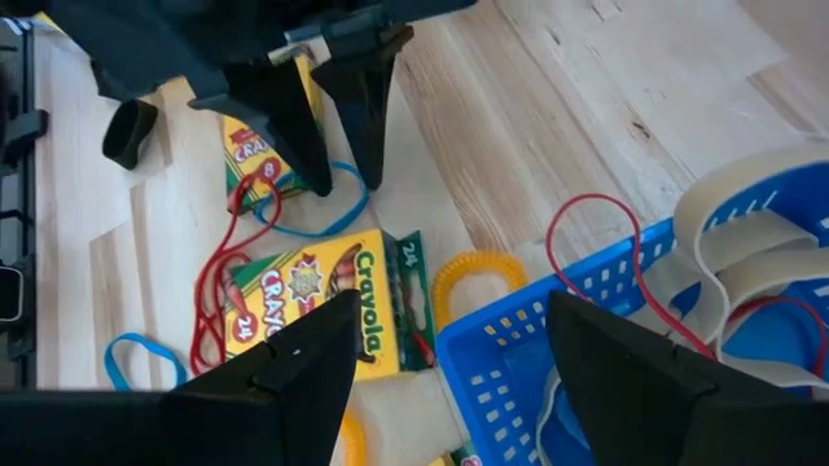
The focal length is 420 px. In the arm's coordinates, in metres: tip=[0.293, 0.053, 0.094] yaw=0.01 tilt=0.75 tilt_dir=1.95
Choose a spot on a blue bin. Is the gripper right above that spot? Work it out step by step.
Blue bin: pixel (529, 339)
Going straight down, the gripper lands at: (494, 333)
Gap right in the picture ≈ 0.011 m
Gap up in the picture ≈ 0.000 m
Picture right, in the arm's axes = (cos(yaw), sin(yaw)) = (cos(0.01), sin(0.01)) = (1.000, 0.010)
Picture up, in the arm's axes = (-sin(yaw), cos(yaw)) = (-0.010, 1.000)
Move = gap right × picture right + gap up × picture up = 0.011 × (1.000, 0.010) + 0.000 × (-0.010, 1.000) = (0.011, 0.000) m
Goal = tip + move = (0.293, 0.053) + (0.011, 0.000) = (0.304, 0.053) m
Length of the move = √(0.011² + 0.000²) = 0.011 m
Lined up (within 0.02 m)? 0.011 < 0.02, so yes
